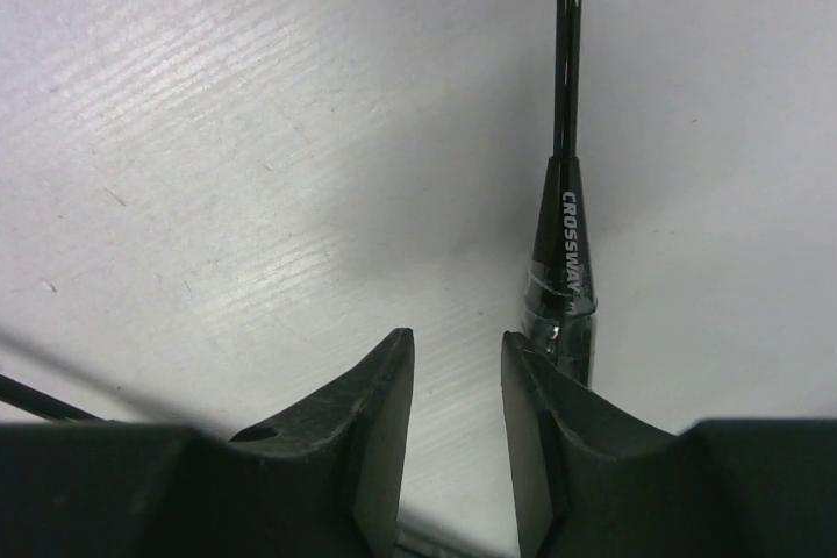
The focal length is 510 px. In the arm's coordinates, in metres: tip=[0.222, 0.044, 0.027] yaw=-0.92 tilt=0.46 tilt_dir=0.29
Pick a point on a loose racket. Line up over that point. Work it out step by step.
Loose racket: at (564, 250)
Going straight down, the gripper lands at: (441, 291)
Gap right in the image ≈ 0.036 m
Gap up in the image ≈ 0.022 m
Image right, in the arm's axes = (cos(yaw), sin(yaw)) = (cos(-0.92), sin(-0.92)) = (0.606, -0.796)
Image up, in the arm's axes = (-sin(yaw), cos(yaw)) = (0.796, 0.606)
Move = gap right × image right + gap up × image up = 0.036 × (0.606, -0.796) + 0.022 × (0.796, 0.606) = (0.039, -0.015) m
Goal = tip + move = (0.222, 0.044) + (0.039, -0.015) = (0.261, 0.029) m
Distance to move = √(0.039² + (-0.015)²) = 0.042 m
Already lined up (within 0.02 m)? 0.042 ≥ 0.02, so no
